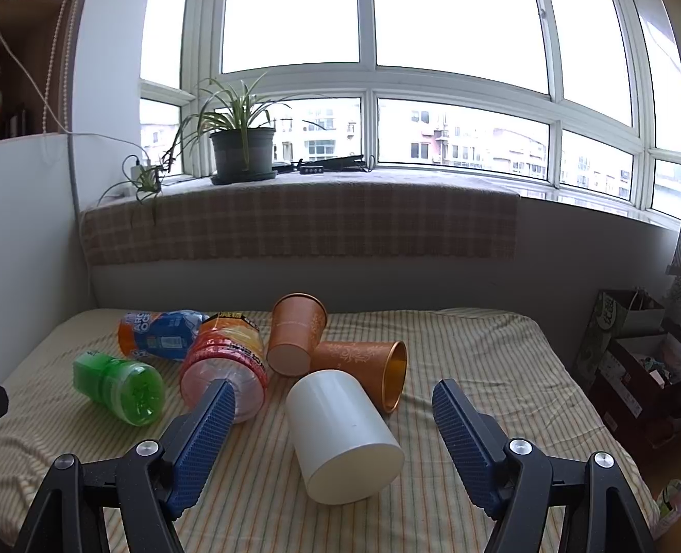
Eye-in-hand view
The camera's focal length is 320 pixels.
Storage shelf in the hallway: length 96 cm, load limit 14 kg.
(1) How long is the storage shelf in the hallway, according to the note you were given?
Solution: 96 cm
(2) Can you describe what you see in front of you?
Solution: Several containers are lying or standing in a group on a striped cloth, including a white cylindrical one, two copper-orange cups and some colorful bottles. Behind them is a ledge draped with a checked cloth, with a potted plant on it. Large windows above it look out on pale buildings.
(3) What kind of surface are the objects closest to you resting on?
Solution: A striped cloth-covered surface
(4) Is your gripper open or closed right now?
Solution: My gripper is open.
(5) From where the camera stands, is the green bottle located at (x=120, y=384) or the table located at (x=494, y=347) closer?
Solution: The green bottle.
